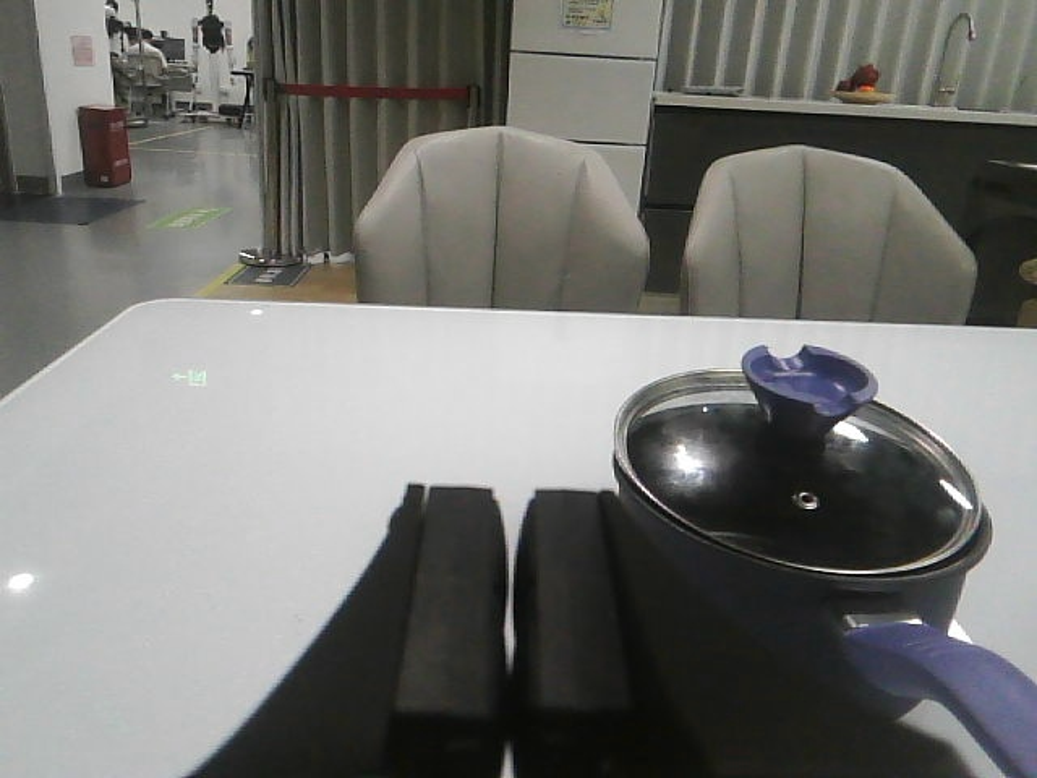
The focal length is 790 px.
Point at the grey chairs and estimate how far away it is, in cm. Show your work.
Location: (499, 224)
Edges: (359, 213), (640, 223)
Span in pixels = sqrt((640 - 359)**2 + (223 - 213)**2) = 281 px
True span ~ 44.7 cm
Distance = focal length * true span / span in pixels = 790 * 44.7 / 281 = 125.7 cm
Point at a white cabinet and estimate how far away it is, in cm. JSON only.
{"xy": [585, 70], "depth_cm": 298.1}
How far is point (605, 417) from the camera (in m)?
0.645
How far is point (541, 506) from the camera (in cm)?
10.8
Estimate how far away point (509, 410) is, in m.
0.648
